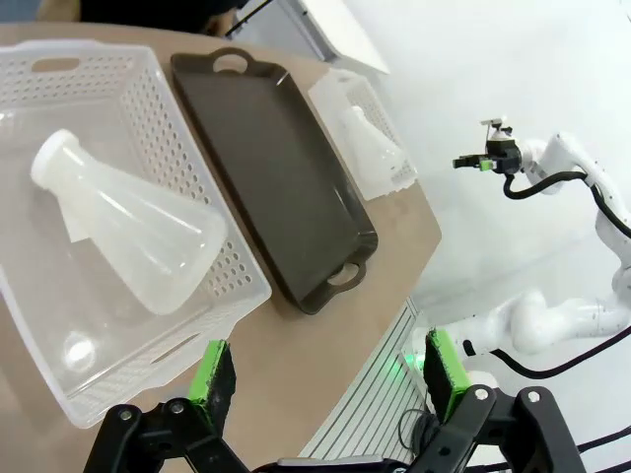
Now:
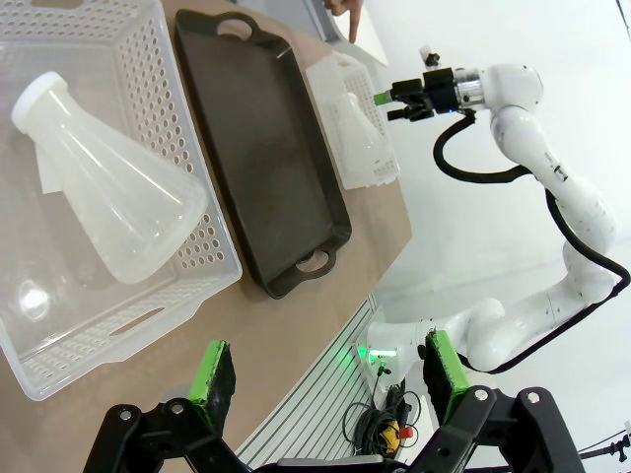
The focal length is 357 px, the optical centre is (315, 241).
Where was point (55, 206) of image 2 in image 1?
[85, 252]
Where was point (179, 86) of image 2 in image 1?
[184, 126]
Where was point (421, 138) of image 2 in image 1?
[436, 139]
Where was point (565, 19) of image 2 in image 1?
out of view
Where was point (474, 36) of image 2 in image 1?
[467, 28]
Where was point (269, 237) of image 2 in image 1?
[296, 257]
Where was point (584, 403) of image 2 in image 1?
out of view
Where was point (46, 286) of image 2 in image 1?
[87, 327]
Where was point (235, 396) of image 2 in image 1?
[282, 413]
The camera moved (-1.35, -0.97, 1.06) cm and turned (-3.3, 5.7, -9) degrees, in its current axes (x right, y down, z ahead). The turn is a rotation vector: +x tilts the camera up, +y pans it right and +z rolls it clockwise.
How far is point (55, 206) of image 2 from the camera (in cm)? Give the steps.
In image 1: (85, 252)
Lens distortion: too large to triangulate
Estimated depth ≈ 23.5 cm
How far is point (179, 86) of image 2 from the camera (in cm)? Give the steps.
In image 1: (184, 126)
Lens distortion: too large to triangulate
Estimated depth ≈ 28.2 cm
